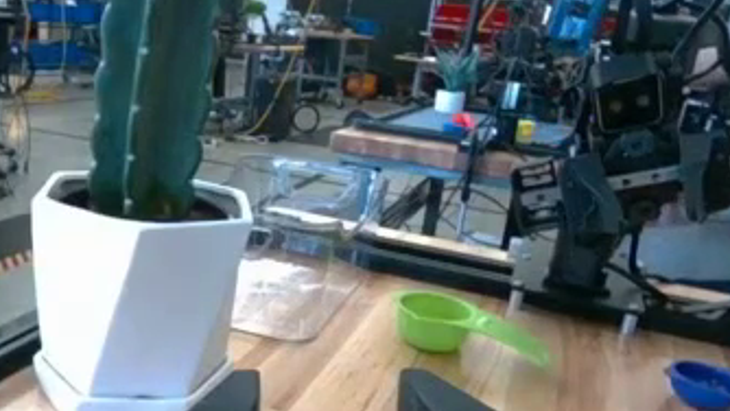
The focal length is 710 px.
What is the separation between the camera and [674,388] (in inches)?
22.79

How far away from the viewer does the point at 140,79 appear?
0.380 m

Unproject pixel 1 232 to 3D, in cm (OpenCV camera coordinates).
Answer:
(-187.7, 13.2, 344.8)

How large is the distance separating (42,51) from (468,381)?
16.744 feet

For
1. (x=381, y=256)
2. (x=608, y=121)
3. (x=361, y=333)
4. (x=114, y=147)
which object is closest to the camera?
(x=114, y=147)

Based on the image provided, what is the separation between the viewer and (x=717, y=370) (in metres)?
0.596

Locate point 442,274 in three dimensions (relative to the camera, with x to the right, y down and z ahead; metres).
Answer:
(0.080, 0.075, 0.774)

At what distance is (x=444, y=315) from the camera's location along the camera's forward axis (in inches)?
25.09

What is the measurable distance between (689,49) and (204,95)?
38.3 centimetres

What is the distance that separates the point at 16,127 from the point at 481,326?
4680 mm

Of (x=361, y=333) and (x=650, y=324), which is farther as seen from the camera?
(x=650, y=324)

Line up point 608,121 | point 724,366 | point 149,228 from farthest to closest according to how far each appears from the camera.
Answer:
point 724,366, point 608,121, point 149,228

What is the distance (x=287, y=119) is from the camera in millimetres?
4914

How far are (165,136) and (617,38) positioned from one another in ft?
1.254

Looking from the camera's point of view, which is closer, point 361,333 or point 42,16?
point 361,333

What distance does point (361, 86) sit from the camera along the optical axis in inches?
196.30

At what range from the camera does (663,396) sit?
1.908 ft

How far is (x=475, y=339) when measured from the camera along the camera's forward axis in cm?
64.4

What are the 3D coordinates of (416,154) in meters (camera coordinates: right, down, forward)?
(0.130, -0.133, 1.965)

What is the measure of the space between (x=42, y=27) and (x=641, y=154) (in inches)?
202.29

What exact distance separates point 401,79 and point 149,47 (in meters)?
4.666

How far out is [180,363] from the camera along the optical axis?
41.4cm

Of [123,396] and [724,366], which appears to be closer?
[123,396]
